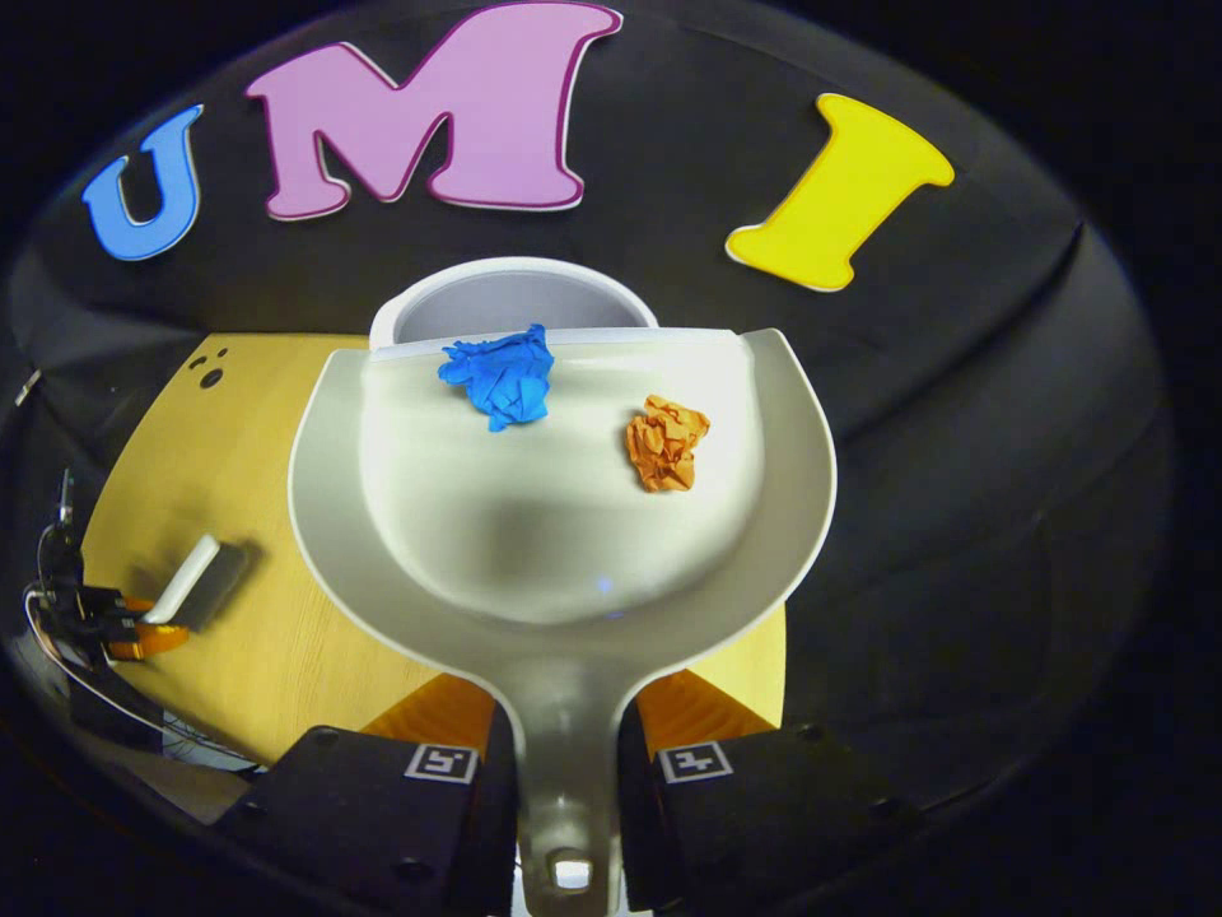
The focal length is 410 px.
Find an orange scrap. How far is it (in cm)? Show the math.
Pixel: (661, 434)
Edges: (627, 436), (693, 455)
Apparent span = √((693 - 627)² + (455 - 436)²) = 69 px
Physical span ≈ 2.9 cm
Depth = focal length · physical span / apparent span = 410 · 2.9 / 69 = 17.2 cm
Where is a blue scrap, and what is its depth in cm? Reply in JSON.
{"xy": [503, 367], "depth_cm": 16.8}
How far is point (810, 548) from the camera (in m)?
0.11
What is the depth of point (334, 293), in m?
0.47
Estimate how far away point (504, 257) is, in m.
0.36
